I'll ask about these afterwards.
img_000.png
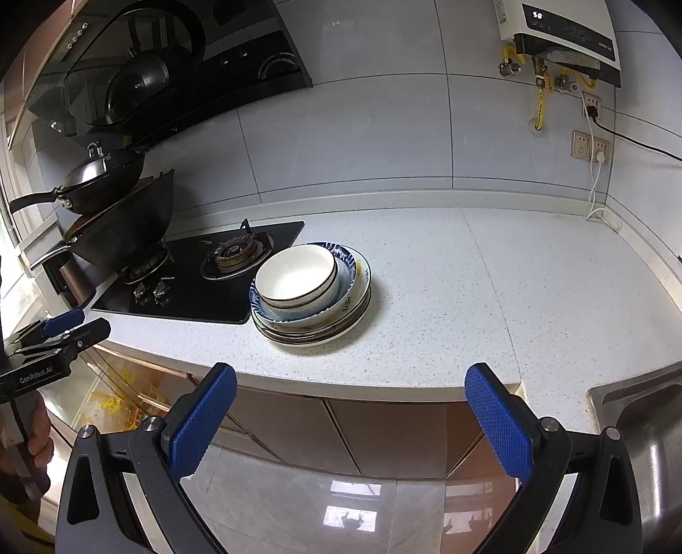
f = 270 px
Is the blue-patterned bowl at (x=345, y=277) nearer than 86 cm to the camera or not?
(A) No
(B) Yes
B

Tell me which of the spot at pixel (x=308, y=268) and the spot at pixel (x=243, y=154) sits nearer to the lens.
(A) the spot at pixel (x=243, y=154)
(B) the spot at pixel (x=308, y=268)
B

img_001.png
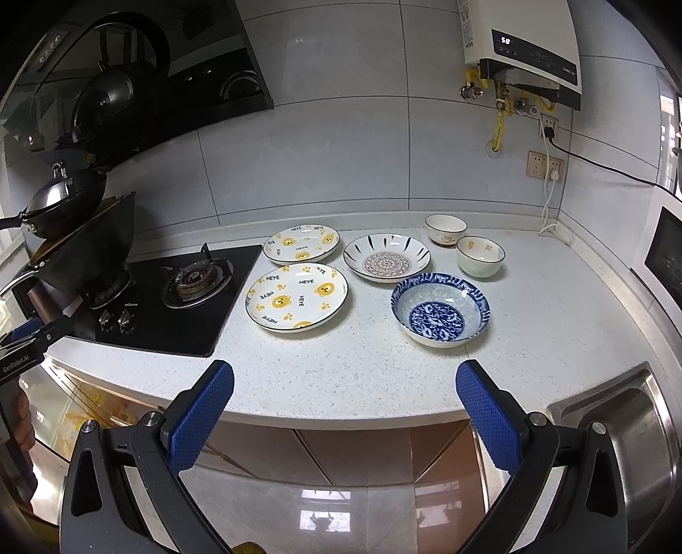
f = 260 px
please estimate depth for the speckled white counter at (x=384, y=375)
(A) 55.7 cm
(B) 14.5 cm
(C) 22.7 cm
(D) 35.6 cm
D

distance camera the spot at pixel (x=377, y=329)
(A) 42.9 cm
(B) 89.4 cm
A

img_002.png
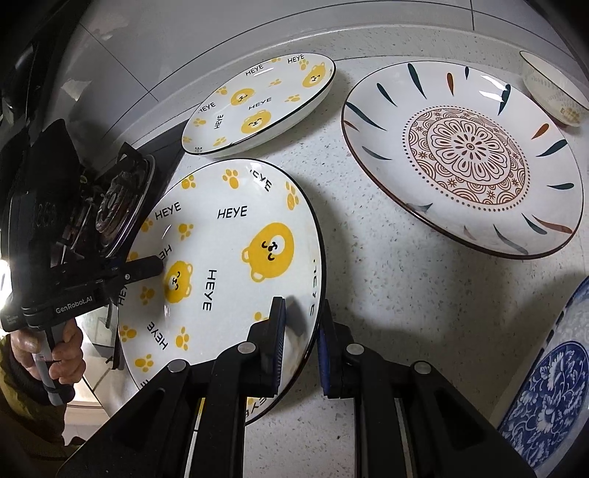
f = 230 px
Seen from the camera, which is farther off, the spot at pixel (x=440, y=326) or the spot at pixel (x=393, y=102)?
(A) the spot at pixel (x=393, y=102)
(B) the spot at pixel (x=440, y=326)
A

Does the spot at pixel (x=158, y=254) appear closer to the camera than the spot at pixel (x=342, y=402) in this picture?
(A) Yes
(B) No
B

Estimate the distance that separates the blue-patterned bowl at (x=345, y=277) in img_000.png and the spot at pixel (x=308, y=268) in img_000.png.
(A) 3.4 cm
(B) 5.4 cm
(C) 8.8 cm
B

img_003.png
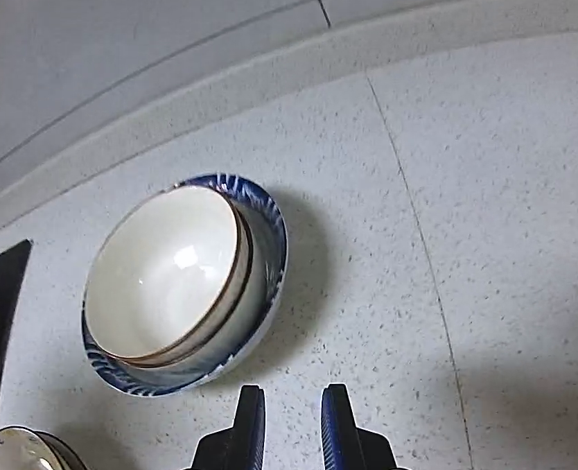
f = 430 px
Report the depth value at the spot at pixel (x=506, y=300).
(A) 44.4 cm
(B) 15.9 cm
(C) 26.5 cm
C

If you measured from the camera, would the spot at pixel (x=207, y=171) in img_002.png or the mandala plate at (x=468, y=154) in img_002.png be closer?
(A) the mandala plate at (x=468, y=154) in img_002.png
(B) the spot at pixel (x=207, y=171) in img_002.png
A

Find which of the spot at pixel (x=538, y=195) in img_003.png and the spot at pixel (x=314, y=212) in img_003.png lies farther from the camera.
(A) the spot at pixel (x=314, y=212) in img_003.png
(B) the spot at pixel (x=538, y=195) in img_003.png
A

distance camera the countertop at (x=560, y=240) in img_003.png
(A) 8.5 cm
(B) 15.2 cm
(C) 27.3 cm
C

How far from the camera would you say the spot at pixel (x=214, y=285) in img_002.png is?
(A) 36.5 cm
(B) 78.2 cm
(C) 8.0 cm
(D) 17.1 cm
D

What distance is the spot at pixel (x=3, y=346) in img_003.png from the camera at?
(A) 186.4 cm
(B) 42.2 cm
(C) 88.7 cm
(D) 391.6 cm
B

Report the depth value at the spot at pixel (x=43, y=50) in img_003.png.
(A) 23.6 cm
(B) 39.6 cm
B

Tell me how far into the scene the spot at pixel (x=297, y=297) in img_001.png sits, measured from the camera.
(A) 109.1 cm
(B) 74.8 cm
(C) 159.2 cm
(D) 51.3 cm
D

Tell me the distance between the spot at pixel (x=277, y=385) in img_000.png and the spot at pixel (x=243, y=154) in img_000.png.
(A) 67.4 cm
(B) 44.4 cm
A

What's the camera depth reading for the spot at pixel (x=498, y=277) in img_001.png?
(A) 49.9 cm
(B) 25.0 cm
A

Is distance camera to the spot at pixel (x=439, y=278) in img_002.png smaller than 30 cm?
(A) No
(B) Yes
B

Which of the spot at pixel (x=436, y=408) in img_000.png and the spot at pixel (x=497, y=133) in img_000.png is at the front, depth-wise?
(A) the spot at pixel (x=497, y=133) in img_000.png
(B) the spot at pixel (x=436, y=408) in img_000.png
B

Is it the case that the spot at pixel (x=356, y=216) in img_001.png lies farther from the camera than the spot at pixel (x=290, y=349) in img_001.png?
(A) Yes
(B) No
A

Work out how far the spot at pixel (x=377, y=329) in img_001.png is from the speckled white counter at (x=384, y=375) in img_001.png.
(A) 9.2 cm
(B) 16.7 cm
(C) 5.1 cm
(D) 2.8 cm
A

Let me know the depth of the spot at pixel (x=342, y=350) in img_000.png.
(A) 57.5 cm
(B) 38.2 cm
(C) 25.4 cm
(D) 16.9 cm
B

